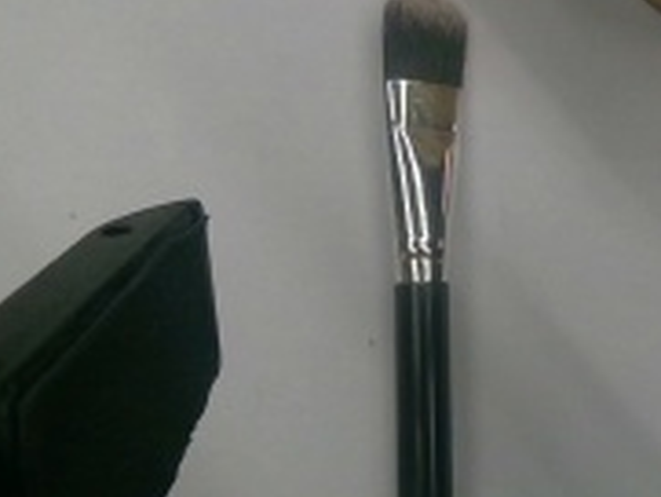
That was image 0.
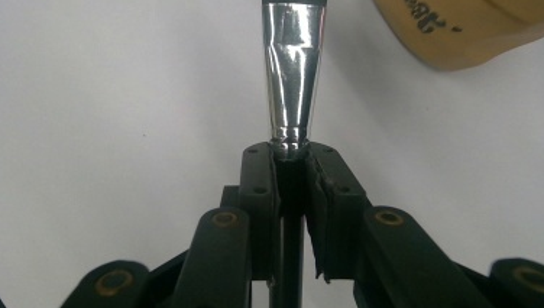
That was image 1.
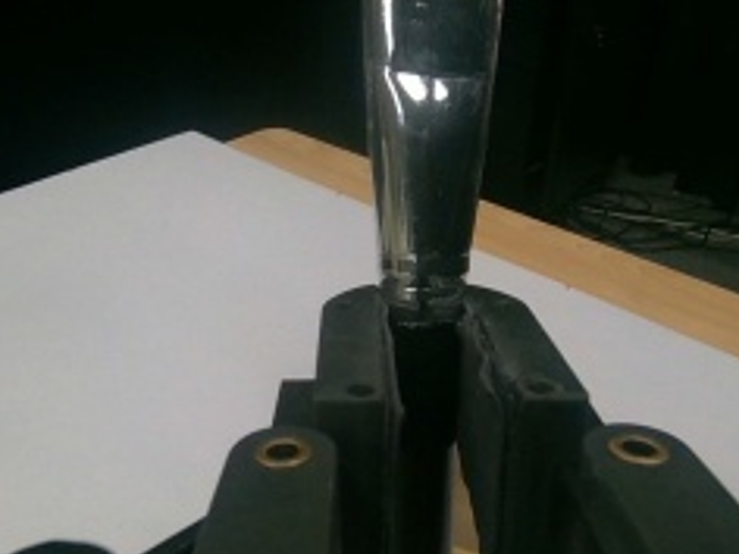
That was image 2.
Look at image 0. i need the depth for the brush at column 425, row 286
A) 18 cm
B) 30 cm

A

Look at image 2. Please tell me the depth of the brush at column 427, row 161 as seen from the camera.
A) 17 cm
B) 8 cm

B

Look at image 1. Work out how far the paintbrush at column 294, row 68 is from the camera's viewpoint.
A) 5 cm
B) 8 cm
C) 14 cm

B

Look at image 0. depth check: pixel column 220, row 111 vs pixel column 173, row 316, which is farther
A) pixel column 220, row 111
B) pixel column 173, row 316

A

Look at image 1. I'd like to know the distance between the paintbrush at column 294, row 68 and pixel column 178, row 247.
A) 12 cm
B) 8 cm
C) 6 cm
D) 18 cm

A

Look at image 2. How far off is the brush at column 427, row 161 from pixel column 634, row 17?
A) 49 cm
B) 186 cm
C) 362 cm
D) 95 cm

B

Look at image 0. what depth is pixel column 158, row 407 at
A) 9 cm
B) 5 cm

A

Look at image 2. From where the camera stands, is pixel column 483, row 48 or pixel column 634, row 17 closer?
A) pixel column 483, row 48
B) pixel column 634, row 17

A

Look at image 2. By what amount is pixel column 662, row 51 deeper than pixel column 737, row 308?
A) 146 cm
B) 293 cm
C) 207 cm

A

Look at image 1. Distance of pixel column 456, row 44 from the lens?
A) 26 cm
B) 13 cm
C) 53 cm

B

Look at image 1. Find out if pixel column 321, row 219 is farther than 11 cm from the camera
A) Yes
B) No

B

